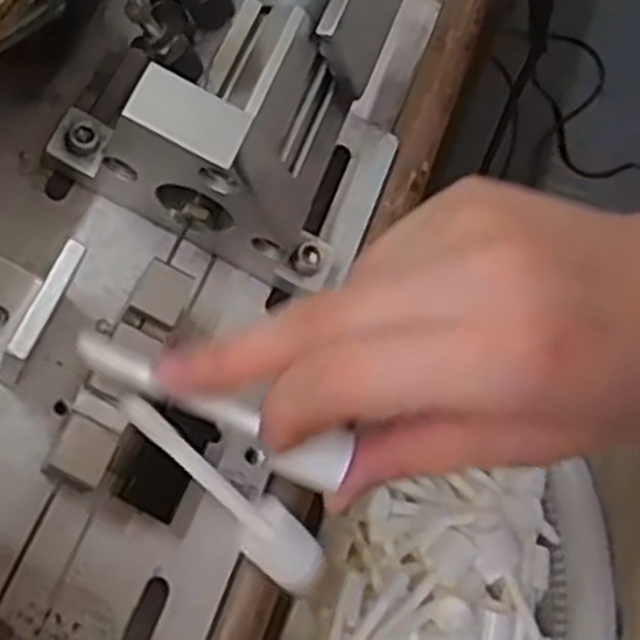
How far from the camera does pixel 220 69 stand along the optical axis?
0.866 ft

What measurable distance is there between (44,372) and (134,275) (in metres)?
0.045

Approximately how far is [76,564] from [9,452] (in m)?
0.040

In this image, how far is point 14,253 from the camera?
28.5 cm

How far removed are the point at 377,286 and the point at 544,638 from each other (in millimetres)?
315

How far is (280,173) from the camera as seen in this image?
0.274 m

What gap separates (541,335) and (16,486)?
0.547 ft

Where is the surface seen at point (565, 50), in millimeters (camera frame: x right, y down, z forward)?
(362, -401, 1296)

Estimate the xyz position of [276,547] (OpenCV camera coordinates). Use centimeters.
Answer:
(-1.5, 6.9, 28.9)

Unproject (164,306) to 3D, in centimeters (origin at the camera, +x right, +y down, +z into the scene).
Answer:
(-5.5, -0.5, 30.5)

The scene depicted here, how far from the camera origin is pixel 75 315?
11.45 inches

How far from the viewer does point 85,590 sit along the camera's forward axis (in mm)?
279

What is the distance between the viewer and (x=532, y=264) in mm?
219

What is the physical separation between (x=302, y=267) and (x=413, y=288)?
94mm

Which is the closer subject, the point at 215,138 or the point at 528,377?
the point at 528,377

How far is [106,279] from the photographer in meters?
0.298

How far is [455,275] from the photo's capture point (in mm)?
219

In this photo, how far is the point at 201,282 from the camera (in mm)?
311

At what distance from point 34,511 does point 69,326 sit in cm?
5.8
